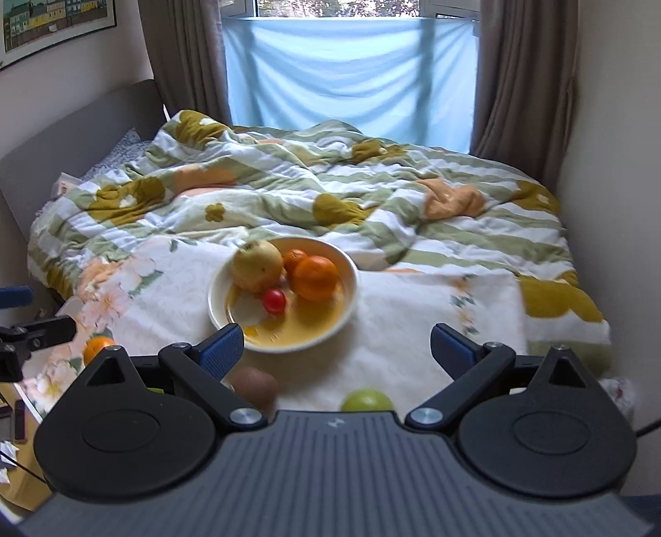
Calculate the distance from the spot at 136,107 to the spot at 307,325. Give it in cm. Number only.
161.8
Calculate the distance from the spot at 291,297 to the spot at 271,10. Give it in cm. Number only.
153.7
Calculate the distance from the spot at 564,424 to the spot at 298,91. Give it in cm. Number only.
166.2
Depth of the spot at 564,424 from the viewer? Give it in cm. Number only.
4.3
the depth at the spot at 271,10? Give it in cm. Number only.
117.8
